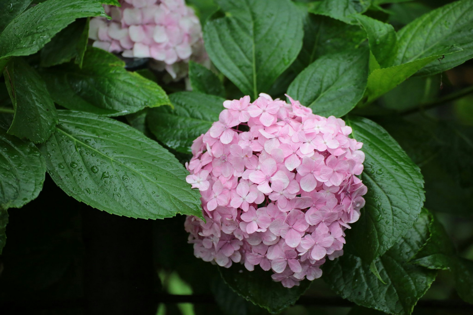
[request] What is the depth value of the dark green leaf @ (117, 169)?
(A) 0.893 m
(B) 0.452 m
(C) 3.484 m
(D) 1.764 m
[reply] (B)
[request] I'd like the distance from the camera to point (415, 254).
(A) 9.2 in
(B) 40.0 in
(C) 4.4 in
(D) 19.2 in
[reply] (D)
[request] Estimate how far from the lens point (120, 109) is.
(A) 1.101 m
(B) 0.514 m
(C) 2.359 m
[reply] (B)
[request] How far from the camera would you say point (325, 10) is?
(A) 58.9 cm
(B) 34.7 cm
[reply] (A)
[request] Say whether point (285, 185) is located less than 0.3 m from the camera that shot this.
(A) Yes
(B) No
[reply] (B)
